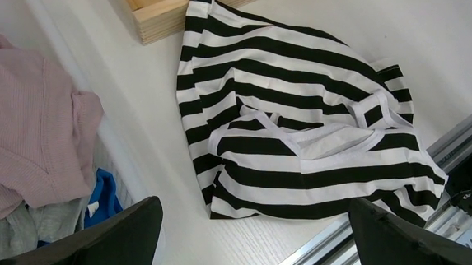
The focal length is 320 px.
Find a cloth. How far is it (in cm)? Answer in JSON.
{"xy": [245, 62], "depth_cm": 45.1}
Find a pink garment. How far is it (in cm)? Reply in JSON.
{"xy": [48, 120], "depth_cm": 25.6}
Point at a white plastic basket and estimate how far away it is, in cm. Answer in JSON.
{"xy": [25, 23], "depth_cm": 35.2}
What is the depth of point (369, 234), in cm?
12.5
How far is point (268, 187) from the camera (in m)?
0.365
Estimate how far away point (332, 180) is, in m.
0.407
